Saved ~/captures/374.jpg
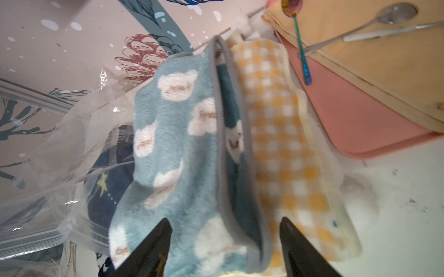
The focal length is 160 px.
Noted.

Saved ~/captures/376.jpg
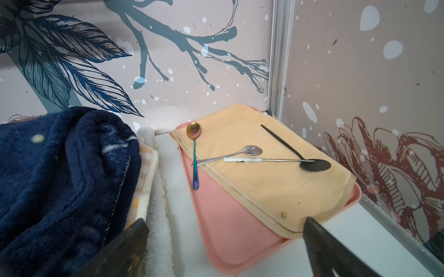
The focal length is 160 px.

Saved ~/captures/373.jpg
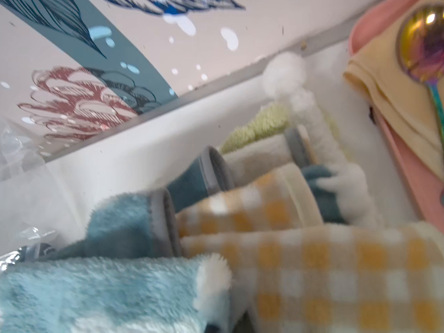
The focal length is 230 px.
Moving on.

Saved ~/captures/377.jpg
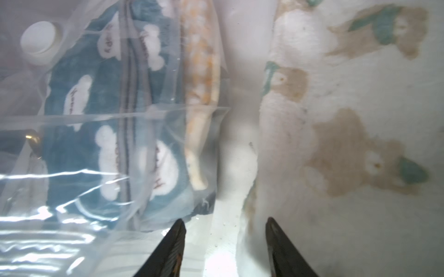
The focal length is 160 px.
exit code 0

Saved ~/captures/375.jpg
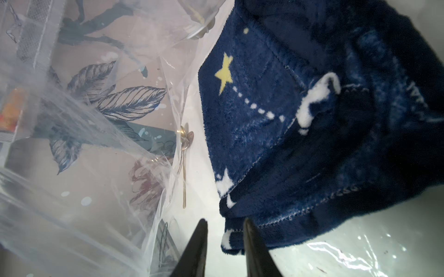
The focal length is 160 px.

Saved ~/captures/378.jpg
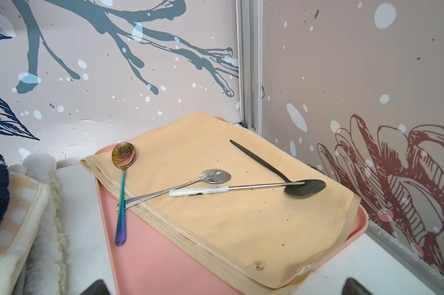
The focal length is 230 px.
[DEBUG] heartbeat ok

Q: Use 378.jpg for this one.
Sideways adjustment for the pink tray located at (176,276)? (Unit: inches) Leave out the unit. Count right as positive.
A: -1.8
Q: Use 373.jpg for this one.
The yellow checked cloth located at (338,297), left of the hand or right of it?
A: right
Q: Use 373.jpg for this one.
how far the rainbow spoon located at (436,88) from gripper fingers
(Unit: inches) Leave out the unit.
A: 8.8
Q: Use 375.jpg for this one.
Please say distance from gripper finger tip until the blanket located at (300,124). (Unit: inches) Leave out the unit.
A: 4.3
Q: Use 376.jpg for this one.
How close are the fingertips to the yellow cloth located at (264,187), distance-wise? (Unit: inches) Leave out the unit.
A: 8.2
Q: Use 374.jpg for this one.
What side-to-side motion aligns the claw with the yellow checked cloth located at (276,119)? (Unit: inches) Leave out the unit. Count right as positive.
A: 2.6
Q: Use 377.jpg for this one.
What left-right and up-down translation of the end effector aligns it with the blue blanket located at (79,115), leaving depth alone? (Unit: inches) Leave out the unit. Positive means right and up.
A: (-7.2, 0.9)
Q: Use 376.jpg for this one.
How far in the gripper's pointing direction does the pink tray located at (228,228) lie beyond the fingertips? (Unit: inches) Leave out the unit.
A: 3.6
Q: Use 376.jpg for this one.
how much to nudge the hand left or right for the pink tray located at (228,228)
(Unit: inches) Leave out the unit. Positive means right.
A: 0.3
